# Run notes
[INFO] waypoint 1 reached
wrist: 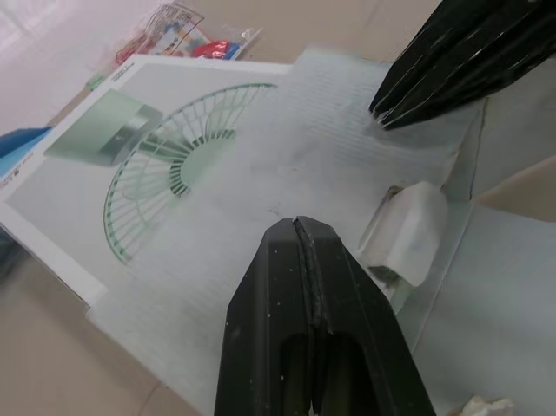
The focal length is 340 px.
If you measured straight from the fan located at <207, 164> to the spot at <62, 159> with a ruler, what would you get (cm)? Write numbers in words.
eleven centimetres
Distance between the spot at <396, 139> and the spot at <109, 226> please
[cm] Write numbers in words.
twelve centimetres
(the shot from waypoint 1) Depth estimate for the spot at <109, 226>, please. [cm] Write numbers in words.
fifteen centimetres
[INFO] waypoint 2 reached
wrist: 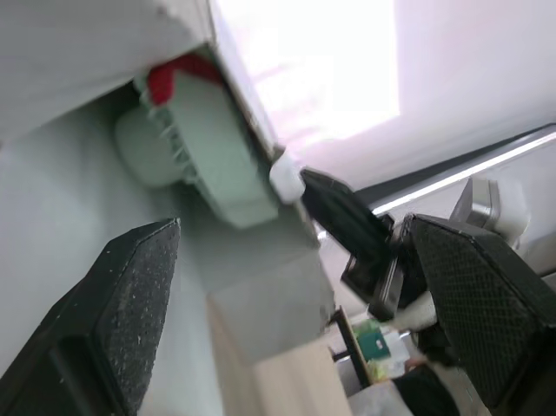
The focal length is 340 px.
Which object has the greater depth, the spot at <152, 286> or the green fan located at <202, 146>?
the green fan located at <202, 146>
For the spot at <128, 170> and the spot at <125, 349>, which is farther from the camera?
the spot at <128, 170>
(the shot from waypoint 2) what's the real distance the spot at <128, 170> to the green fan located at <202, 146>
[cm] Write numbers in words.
six centimetres
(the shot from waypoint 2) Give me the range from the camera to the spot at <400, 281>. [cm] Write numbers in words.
nineteen centimetres
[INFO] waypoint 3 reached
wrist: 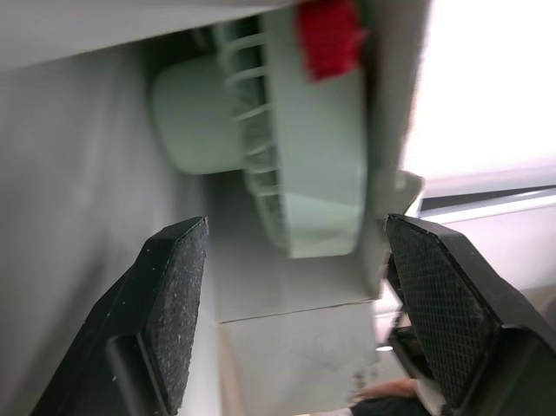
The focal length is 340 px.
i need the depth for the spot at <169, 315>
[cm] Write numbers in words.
seven centimetres
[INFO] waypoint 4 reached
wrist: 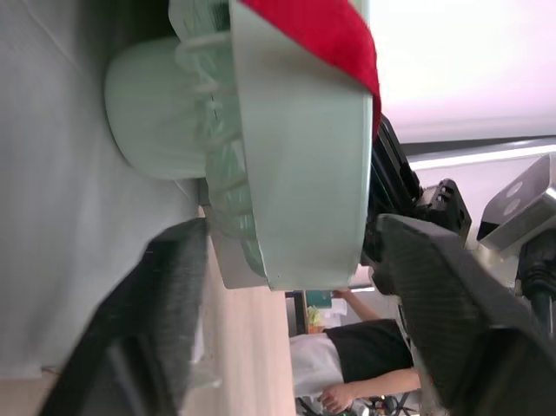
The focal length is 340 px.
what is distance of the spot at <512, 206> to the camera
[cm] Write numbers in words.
fifteen centimetres
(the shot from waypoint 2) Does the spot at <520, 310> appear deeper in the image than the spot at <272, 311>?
no
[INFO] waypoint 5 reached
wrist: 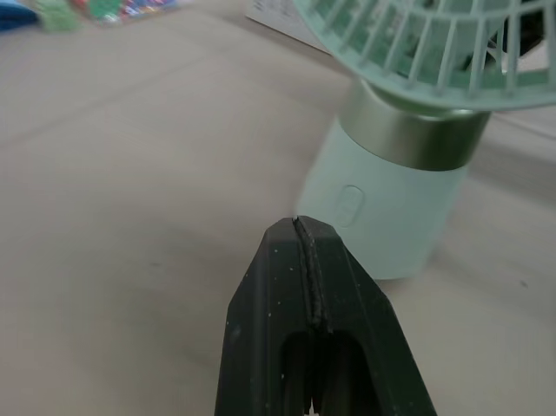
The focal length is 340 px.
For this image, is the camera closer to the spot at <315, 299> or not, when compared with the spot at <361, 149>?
yes
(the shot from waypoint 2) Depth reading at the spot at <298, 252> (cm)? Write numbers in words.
twenty-two centimetres
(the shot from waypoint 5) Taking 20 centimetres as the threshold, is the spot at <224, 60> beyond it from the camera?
yes
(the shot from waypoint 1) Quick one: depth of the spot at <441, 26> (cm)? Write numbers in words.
eleven centimetres
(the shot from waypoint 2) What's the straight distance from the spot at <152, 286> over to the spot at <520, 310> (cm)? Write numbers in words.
seven centimetres
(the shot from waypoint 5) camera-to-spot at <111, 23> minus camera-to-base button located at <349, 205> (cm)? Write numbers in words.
twenty-two centimetres
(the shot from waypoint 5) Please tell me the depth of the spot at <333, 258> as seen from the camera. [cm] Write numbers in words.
seven centimetres
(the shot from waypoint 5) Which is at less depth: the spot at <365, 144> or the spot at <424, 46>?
the spot at <424, 46>
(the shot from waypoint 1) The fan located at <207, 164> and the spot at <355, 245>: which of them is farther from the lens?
the fan located at <207, 164>
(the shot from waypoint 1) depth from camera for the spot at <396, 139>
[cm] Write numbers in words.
twelve centimetres
